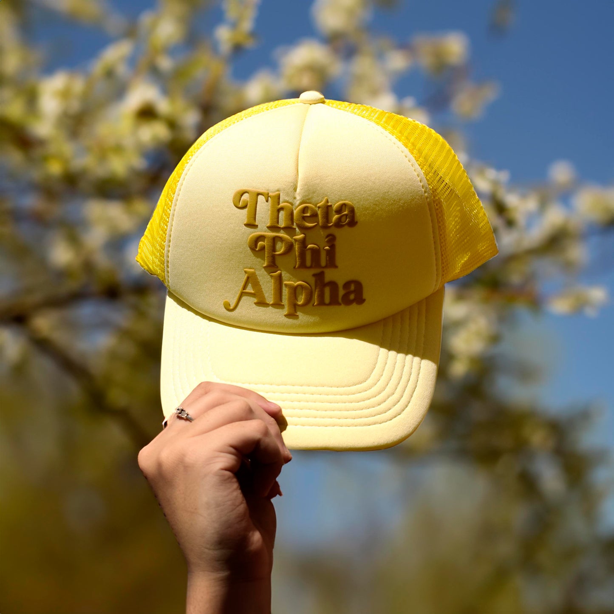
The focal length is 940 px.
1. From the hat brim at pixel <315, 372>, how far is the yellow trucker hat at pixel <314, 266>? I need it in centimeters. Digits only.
6.7
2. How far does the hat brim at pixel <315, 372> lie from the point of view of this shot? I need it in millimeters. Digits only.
591
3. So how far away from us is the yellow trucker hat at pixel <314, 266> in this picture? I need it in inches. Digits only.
23.4
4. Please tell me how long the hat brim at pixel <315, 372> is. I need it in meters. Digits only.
0.172
